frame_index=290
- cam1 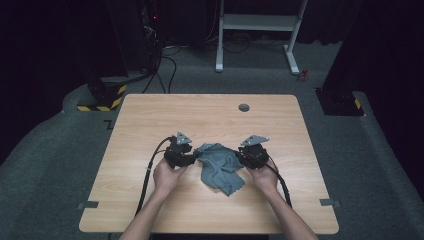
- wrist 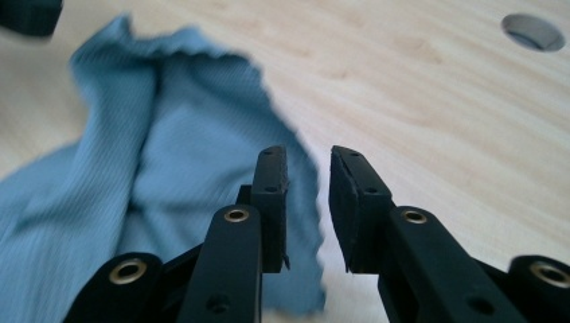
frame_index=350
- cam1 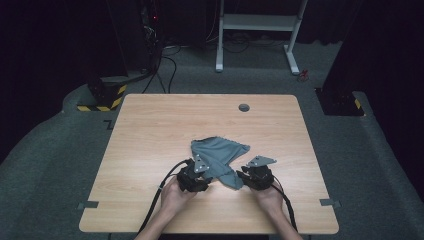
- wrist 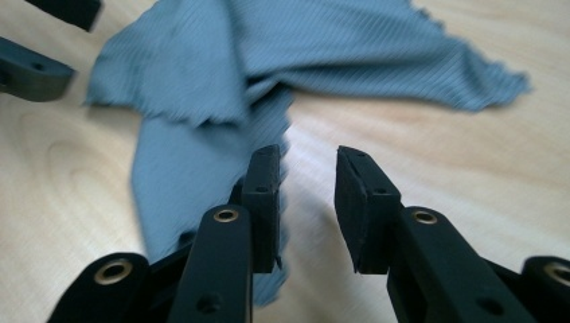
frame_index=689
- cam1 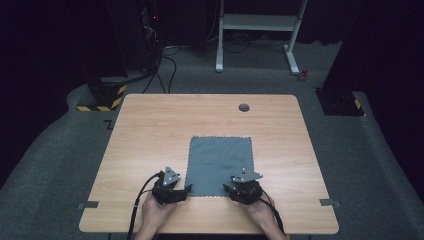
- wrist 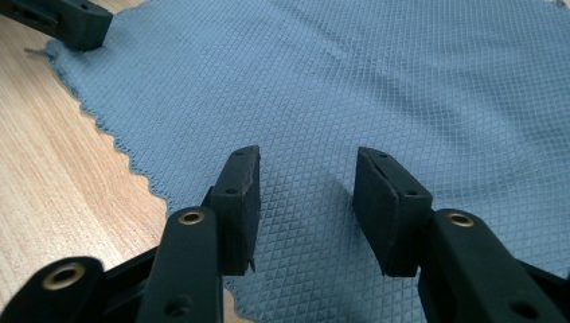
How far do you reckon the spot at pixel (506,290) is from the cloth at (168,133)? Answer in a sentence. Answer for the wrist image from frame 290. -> From the spot at pixel (506,290) to the cloth at (168,133) it is 15.3 cm.
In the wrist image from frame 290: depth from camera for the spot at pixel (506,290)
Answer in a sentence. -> In camera coordinates, the spot at pixel (506,290) has a depth of 6.1 cm.
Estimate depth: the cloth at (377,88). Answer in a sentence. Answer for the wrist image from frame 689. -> The cloth at (377,88) lies at roughly 14.0 cm from the camera.
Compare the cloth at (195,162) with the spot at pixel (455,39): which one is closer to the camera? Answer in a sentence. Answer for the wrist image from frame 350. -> Comparing the cloth at (195,162) and the spot at pixel (455,39), the smaller distance from the camera belongs to the cloth at (195,162).
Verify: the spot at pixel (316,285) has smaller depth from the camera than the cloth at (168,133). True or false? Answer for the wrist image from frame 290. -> true
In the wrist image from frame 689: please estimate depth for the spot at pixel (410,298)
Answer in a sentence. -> The depth of the spot at pixel (410,298) is 9.4 cm.
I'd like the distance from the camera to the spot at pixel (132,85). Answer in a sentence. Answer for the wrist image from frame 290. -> Measured from the camera, the spot at pixel (132,85) is 15.5 cm away.
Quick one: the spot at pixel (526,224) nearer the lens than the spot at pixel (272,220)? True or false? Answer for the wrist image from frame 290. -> false
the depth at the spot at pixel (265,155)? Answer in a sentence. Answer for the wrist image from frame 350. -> The spot at pixel (265,155) is at a depth of 9.2 cm.
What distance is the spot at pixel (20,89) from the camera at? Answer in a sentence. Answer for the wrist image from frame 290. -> The distance between the lens and the spot at pixel (20,89) is 18.6 cm.
